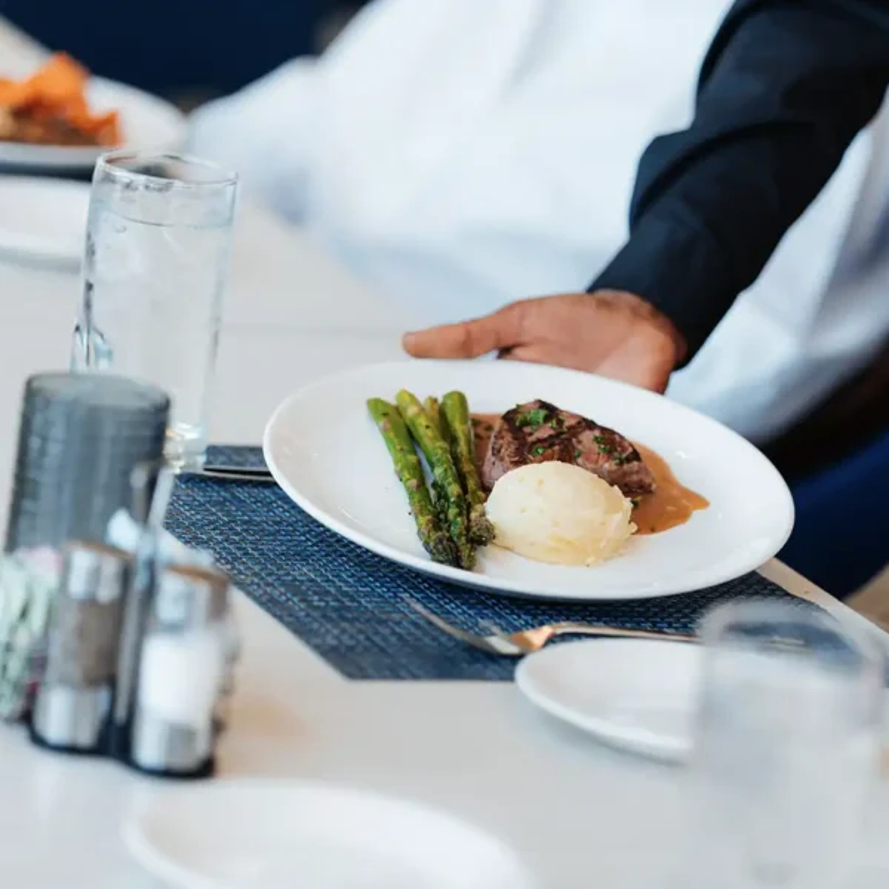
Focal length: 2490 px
How far does the camera sit from the blue woven placemat? Use metres.
1.26 meters.
Distance from camera: which is greater, the salt shaker at (x=181, y=673) or the second glass of water at (x=159, y=282)?
The second glass of water.
What is the distance between the camera and the asparagus spear at (x=440, y=473)? Use metres.
1.37 meters.
Give me the depth of the white dinner plate at (x=651, y=566). Use metres.
1.32 meters.
The spot at pixel (x=725, y=443) vs the spot at pixel (x=535, y=609): how much deeper into the scene is the first? Use metres.
0.20 meters.
closer one? the spot at pixel (x=60, y=305) / the silver fork
The silver fork.
Compute the norm of the vector from the silver fork at (x=538, y=634) to the asparagus spear at (x=440, y=473). Use metres.
0.17 meters.
camera to the spot at pixel (x=473, y=476) distance pls
Use metres.
1.39 meters.
